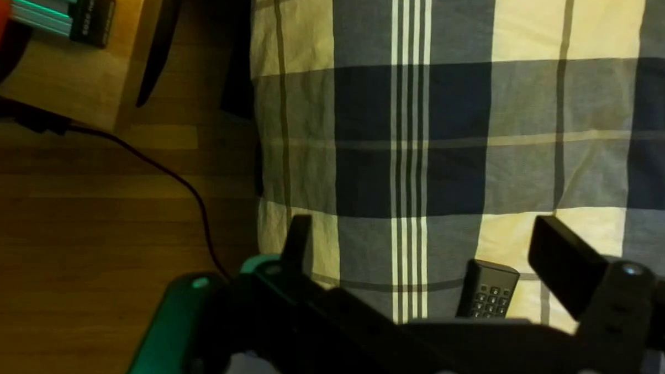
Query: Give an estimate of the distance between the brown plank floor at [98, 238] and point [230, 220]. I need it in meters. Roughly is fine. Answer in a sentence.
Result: Measured point to point, the brown plank floor at [98, 238] and point [230, 220] are 0.36 m apart.
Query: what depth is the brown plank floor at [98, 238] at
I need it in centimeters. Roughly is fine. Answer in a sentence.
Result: The brown plank floor at [98, 238] has a depth from the camera of 111 cm.
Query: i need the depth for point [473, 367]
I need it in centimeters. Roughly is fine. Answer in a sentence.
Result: From where the picture was taken, point [473, 367] is about 8 cm away.
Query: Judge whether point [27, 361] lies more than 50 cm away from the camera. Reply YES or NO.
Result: YES
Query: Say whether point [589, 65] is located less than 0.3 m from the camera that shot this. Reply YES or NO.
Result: NO
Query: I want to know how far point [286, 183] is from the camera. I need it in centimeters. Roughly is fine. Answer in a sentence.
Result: The estimated depth of point [286, 183] from the camera is 49 cm.
